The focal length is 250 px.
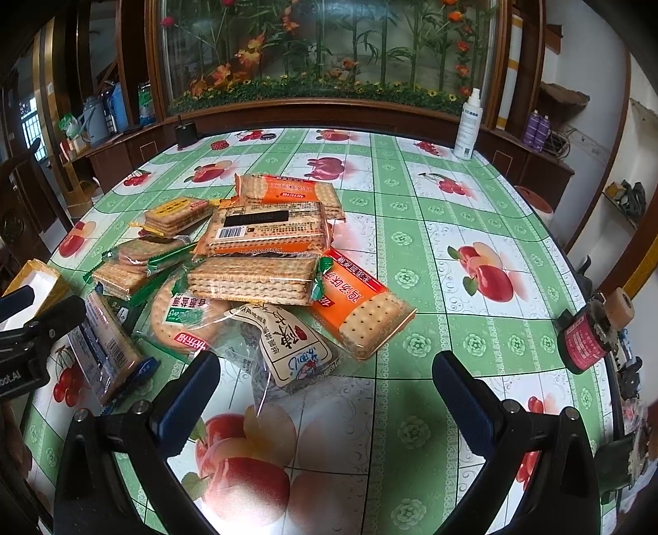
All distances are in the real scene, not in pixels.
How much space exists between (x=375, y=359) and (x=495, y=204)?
334 millimetres

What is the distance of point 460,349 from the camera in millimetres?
170

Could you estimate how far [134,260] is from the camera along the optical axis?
0.581 feet

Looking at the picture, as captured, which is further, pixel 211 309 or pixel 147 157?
pixel 147 157

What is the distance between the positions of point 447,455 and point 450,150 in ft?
1.95

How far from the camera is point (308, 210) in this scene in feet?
0.71

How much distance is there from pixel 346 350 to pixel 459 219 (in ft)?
0.77

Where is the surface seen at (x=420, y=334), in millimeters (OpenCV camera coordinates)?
(72, 43, 181)

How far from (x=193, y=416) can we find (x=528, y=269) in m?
0.34

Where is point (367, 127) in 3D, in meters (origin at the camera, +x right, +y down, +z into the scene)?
(0.191, -0.699, 1.020)

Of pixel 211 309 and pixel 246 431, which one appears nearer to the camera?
pixel 246 431

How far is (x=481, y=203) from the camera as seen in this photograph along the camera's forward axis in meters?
0.32

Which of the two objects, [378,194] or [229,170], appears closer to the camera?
[378,194]

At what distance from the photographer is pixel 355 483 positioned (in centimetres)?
11.2

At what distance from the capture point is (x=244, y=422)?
136mm

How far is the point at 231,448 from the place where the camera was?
0.403 ft

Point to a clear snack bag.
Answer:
(288, 350)

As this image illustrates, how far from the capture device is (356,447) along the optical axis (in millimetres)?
128
